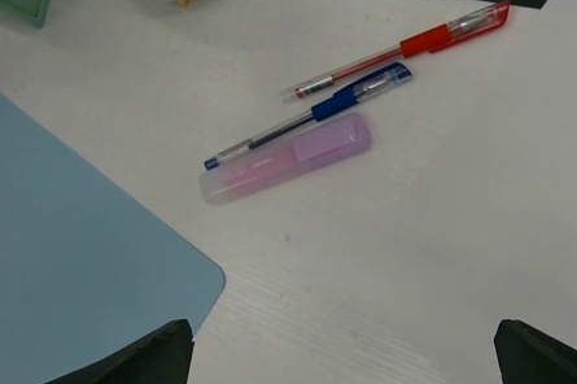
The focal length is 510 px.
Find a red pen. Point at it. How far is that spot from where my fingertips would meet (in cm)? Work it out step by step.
Where the fingertips would meet: pixel (341, 335), depth ≈ 14.9 cm
Red pen: pixel (488, 18), depth ≈ 29.4 cm
Forward = object depth − fingertip depth = 29.4 − 14.9 = 14.5 cm
Right of the fingertips ≈ 8.3 cm
Down from the fingertips ≈ -16.0 cm
Distance = √(forward² + right² + down²) = √(14.5² + 8.3² + (-16.0)²) = 23.1 cm
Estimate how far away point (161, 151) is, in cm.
36.3
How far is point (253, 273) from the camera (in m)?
0.35
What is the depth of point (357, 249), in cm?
32.8
